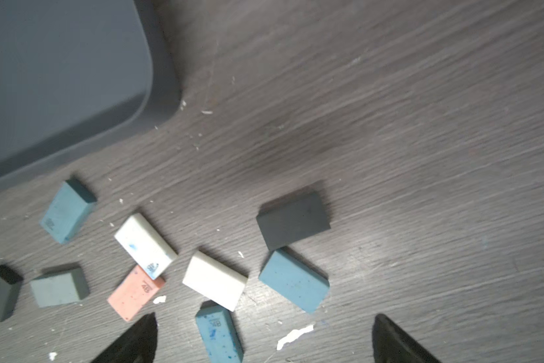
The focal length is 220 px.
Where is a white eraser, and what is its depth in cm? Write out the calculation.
Position in the image: (212, 279)
Opposite edges: (188, 266), (240, 295)
Size in the image = √((240 − 188)² + (295 − 266)²) = 60 px
Actual size ≈ 4.4 cm
Distance from the camera = focal length × actual size ÷ size in the image = 220 × 4.4 ÷ 60 = 16.1 cm
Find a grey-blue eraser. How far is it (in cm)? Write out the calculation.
Position in the image: (284, 275)
Opposite edges: (267, 262), (322, 299)
Size in the image = √((322 − 267)² + (299 − 262)²) = 66 px
Actual size ≈ 4.4 cm
Distance from the camera = focal length × actual size ÷ size in the image = 220 × 4.4 ÷ 66 = 14.7 cm
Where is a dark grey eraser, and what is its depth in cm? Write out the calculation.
Position in the image: (293, 222)
Opposite edges: (262, 234), (324, 209)
Size in the image = √((324 − 262)² + (234 − 209)²) = 67 px
Actual size ≈ 4.5 cm
Distance from the camera = focal length × actual size ÷ size in the image = 220 × 4.5 ÷ 67 = 14.8 cm
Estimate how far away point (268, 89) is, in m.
0.145
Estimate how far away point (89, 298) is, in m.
0.199
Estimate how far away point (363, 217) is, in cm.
14.8
